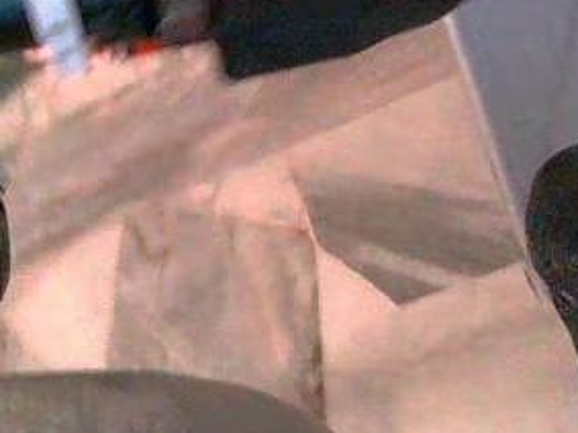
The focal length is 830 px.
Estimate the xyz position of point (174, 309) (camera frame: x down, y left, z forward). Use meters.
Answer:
(0.112, 0.140, 1.015)

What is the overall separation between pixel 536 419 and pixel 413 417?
11.2 centimetres

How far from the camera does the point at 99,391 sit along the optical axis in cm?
31.6

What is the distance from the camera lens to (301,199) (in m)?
1.020

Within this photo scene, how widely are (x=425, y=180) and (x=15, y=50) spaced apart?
2.603 ft

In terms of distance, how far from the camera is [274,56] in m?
0.188

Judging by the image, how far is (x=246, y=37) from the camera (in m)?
0.183

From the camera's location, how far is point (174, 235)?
3.517 ft

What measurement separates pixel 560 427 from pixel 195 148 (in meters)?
0.591

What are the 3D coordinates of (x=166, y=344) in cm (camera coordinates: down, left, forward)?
(15.1, 14.7, 99.5)

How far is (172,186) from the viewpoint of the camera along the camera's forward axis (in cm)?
112.0

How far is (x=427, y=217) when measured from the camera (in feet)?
3.090

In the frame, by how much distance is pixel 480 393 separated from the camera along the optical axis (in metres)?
0.825

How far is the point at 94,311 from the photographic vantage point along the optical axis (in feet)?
3.506

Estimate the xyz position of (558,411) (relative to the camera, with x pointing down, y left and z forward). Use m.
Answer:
(0.176, -0.245, 0.795)
